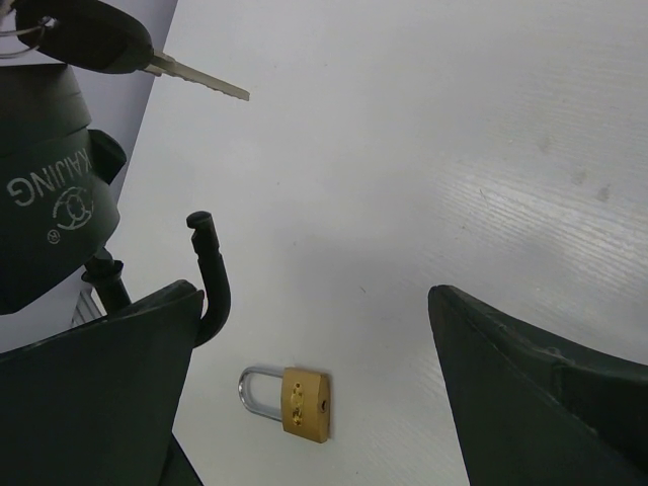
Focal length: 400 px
Input: Pulled directly away from the camera, would the brass padlock seen at x=305, y=414 lead the way ahead of the key seen at x=88, y=34?
Output: yes
Input: From the camera's view, which way should the gripper move to reach the key seen at x=88, y=34: left or right?
Output: left
Input: If the camera were centred on the key seen at x=88, y=34 and should pan to centre the brass padlock seen at x=305, y=414, which pan direction would be an error, right or left?
Output: left
Input: With y measured downward from the top of the image, whose center has the higher y number, the brass padlock seen at x=305, y=414 or the key seen at x=88, y=34?
Output: the brass padlock
Input: If a torch held at the camera lights two identical objects, which ends up lit more strongly, the brass padlock seen at x=305, y=414 or the key seen at x=88, y=34?
Output: the key
Input: Treating the picture as a map oriented with north at the top, which is further south: the key seen at x=88, y=34 or the brass padlock seen at x=305, y=414?
Output: the brass padlock
